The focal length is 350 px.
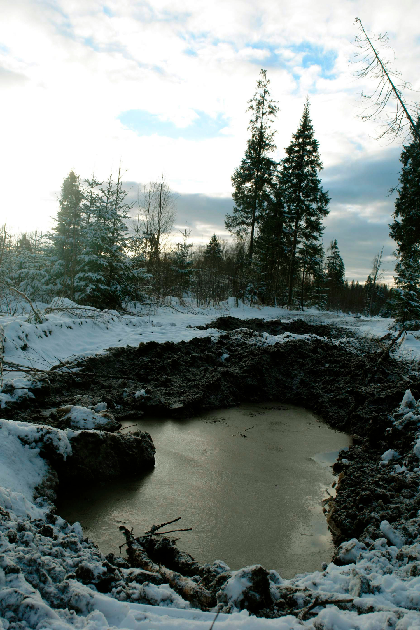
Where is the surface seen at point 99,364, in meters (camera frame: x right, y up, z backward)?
(-1.76, -0.79, -5.52)

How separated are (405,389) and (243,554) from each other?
3294 mm

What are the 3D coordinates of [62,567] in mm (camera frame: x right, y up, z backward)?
(-692, -1188, -1627)

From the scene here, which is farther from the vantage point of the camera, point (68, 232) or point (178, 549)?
point (68, 232)

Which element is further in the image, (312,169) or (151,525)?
(312,169)

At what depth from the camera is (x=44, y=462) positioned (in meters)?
2.74

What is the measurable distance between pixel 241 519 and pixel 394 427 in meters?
1.84

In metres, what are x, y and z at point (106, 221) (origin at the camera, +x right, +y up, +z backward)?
(-3.52, 3.16, -11.76)

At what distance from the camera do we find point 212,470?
10.9 ft

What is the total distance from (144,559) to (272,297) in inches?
886

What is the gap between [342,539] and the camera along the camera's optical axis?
240 centimetres

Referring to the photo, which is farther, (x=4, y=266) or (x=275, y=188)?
(x=275, y=188)

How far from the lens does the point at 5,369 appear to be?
4688 millimetres

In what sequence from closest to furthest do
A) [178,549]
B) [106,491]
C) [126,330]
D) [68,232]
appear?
1. [178,549]
2. [106,491]
3. [126,330]
4. [68,232]

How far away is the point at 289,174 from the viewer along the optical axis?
23203 millimetres

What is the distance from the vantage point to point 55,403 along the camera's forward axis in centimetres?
411

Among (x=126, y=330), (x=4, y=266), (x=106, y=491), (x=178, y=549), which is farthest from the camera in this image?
(x=4, y=266)

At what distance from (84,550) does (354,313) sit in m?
49.5

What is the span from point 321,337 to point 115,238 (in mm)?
7372

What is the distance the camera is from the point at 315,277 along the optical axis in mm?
25281

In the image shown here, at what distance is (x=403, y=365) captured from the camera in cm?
637

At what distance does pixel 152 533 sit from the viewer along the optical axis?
2.22m

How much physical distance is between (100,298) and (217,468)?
8.73 metres
